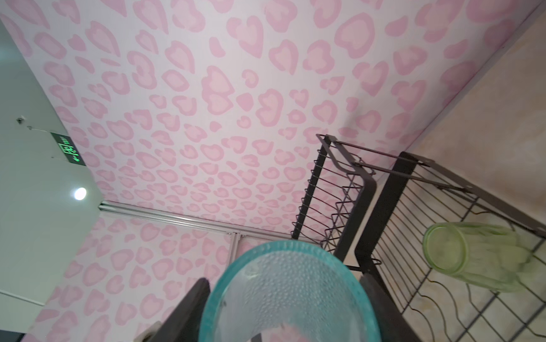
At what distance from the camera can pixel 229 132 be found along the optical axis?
0.598 m

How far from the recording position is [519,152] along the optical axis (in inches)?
11.94

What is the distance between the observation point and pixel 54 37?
46.5 centimetres

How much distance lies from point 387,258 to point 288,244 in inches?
21.56

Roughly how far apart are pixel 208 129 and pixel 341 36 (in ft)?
1.290

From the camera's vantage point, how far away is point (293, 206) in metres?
0.818

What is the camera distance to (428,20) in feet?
1.177

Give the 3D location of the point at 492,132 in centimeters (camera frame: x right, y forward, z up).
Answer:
(37.1, 34.4, 6.1)

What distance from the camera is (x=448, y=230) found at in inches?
10.82

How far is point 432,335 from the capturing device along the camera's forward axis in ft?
1.219

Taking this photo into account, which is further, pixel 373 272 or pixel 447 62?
pixel 373 272

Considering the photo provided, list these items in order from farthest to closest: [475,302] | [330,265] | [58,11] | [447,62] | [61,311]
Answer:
[61,311]
[58,11]
[447,62]
[475,302]
[330,265]

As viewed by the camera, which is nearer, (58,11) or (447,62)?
(447,62)

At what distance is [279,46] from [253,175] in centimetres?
39.0

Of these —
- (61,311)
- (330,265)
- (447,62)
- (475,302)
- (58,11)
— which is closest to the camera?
(330,265)

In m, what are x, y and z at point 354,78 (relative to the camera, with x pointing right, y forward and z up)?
(0.176, 0.447, 0.184)

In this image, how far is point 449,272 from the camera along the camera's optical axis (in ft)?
0.876

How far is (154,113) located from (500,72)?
0.745 metres

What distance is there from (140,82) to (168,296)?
0.680 m

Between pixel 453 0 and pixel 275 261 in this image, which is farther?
pixel 453 0

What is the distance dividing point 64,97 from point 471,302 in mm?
959

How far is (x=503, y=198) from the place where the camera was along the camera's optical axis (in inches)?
12.27

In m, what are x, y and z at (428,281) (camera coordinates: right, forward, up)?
(0.301, 0.400, -0.198)
